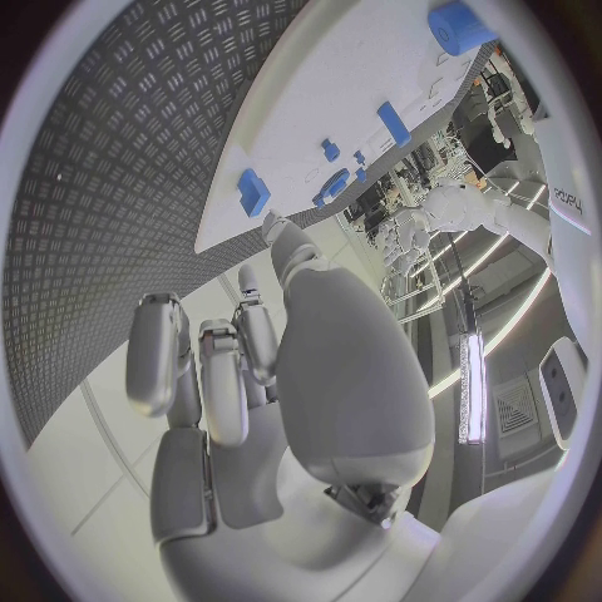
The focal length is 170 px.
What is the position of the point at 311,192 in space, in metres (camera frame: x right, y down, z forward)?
(0.028, -0.155, 0.277)

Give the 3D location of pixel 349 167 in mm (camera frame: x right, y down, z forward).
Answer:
(102, -206, 277)

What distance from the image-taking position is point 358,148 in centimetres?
21.5

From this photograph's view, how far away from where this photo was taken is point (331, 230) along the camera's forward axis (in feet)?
4.586

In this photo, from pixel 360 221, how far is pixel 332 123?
7.256 ft

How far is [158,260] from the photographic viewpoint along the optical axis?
0.132 meters

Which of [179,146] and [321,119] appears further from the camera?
[321,119]

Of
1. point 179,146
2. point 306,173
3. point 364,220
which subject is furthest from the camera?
point 364,220

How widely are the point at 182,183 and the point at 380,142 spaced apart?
0.998 feet

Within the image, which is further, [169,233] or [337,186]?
[337,186]

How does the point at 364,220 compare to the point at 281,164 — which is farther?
the point at 364,220

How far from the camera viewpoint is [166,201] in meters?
0.092

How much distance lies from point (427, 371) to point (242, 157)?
2.957m

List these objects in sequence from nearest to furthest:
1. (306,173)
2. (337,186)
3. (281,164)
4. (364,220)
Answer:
(281,164)
(306,173)
(337,186)
(364,220)

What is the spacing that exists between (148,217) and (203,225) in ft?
0.184

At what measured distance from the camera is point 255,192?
0.118 m

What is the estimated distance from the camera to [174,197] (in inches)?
3.76

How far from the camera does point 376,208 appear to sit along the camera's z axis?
1.749 m

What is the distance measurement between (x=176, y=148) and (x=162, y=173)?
16 millimetres

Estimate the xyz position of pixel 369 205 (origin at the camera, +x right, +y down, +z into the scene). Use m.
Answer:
(0.861, -0.907, 1.761)

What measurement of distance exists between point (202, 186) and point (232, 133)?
1.74 inches

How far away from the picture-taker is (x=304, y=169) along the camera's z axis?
0.185 metres

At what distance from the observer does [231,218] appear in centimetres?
17.1
